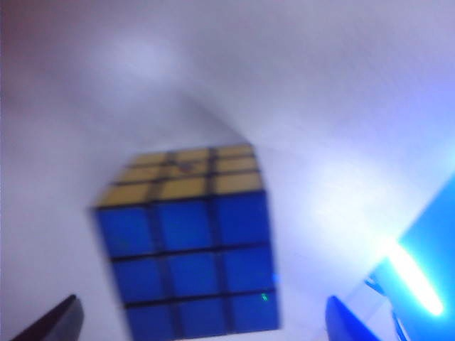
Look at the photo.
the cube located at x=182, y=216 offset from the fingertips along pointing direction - 1.9 cm
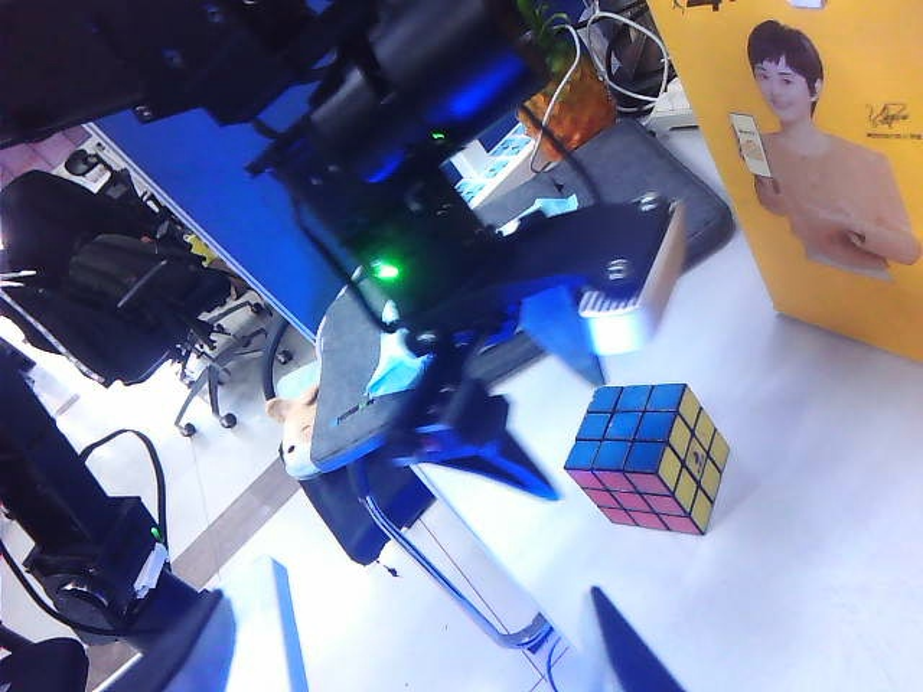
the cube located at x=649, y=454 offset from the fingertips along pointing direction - 19.1 cm
